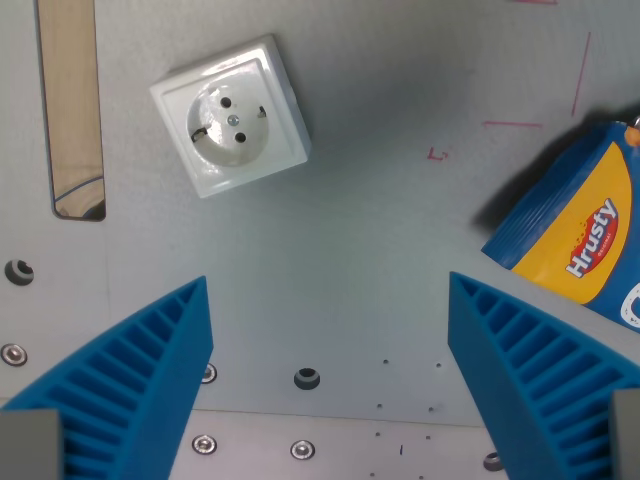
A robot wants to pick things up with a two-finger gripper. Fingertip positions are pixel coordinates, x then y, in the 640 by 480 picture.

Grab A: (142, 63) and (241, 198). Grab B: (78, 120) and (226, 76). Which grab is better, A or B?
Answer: A

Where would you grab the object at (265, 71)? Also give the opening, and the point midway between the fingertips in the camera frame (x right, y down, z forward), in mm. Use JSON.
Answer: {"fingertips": [[166, 141], [309, 86]], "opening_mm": 83, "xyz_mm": [-46, -71, 324]}

